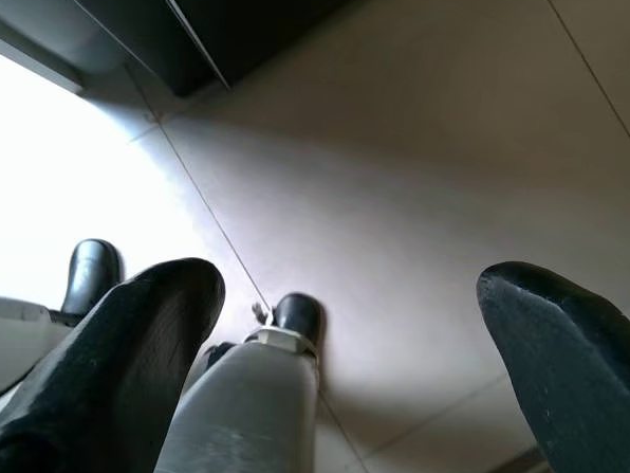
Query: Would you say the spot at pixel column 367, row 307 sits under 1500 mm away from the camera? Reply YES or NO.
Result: YES
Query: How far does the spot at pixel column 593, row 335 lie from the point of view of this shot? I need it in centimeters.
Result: Looks like 6.5 cm.
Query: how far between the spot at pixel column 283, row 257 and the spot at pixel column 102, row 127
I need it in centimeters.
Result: That's roughly 33.4 cm.
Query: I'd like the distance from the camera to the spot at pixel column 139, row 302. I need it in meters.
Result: Roughly 0.070 m from the viewpoint.
